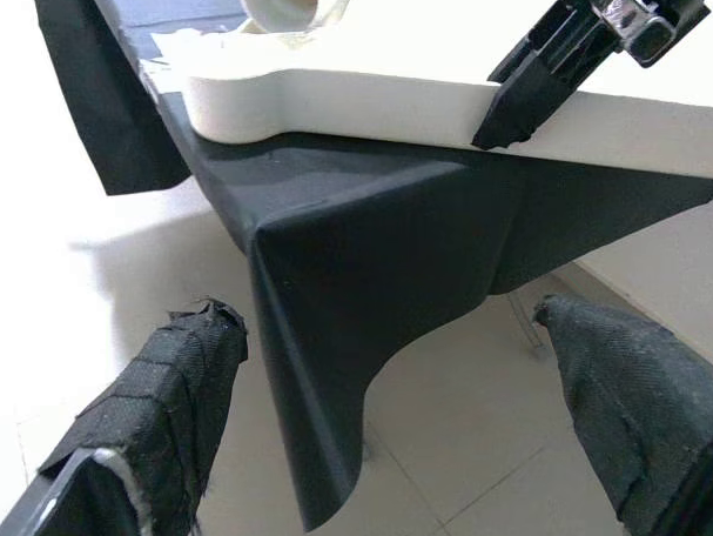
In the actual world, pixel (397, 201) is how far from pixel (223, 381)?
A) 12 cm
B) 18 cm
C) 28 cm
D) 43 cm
B) 18 cm
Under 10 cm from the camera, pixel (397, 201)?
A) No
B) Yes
A) No
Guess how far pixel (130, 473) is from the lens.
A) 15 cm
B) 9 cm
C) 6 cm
C) 6 cm
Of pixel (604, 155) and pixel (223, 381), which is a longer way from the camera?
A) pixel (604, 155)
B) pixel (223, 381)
A) pixel (604, 155)
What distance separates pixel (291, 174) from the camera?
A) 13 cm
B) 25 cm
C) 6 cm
B) 25 cm
